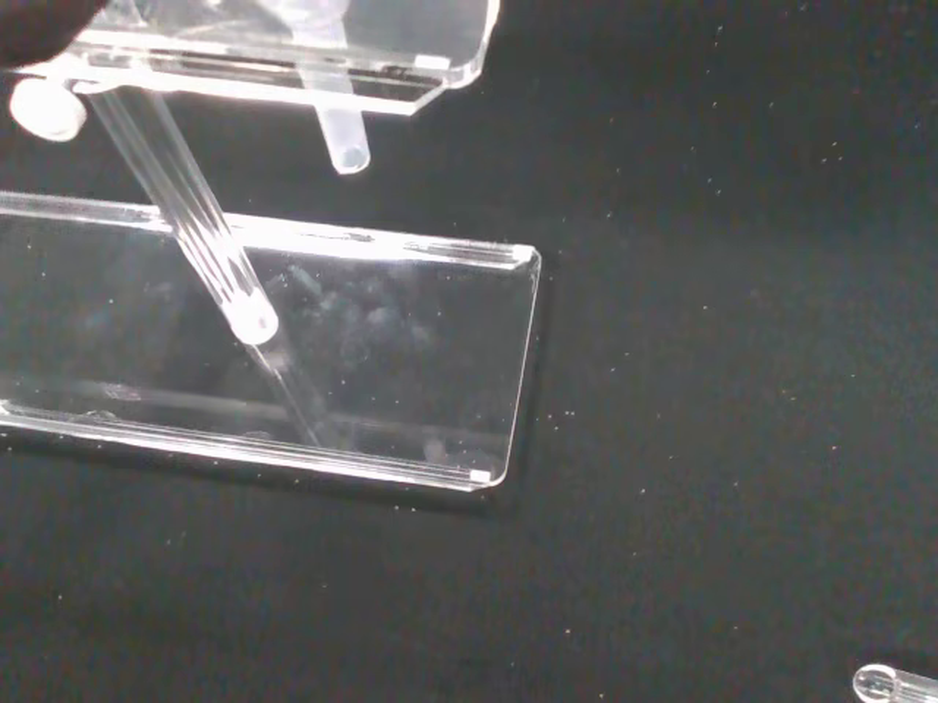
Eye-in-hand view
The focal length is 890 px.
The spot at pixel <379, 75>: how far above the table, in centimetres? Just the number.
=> 17.3
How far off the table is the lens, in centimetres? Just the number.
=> 27.8
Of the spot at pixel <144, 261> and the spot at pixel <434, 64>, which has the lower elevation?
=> spot at pixel <144, 261>
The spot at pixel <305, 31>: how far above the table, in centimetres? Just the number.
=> 17.6
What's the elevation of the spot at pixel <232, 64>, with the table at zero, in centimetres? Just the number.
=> 17.3
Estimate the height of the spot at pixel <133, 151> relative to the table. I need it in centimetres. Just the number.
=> 10.5
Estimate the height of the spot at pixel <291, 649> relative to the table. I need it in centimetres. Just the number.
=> 0.0
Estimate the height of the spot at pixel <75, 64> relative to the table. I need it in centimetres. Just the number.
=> 16.8
